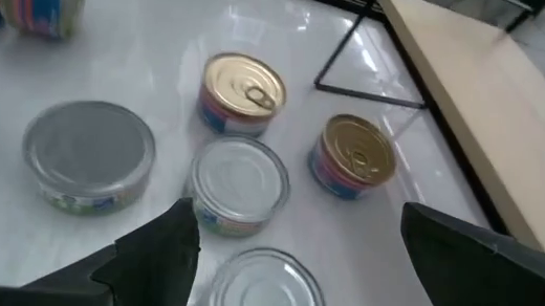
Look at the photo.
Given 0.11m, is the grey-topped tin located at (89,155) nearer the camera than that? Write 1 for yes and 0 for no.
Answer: 0
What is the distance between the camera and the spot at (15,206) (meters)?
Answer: 0.239m.
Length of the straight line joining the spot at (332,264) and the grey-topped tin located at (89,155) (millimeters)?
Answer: 221mm.
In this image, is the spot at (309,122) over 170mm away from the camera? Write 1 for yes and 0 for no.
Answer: 1
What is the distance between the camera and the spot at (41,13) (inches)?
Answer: 11.3in.
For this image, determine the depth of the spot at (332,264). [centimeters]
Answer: 30.8cm.
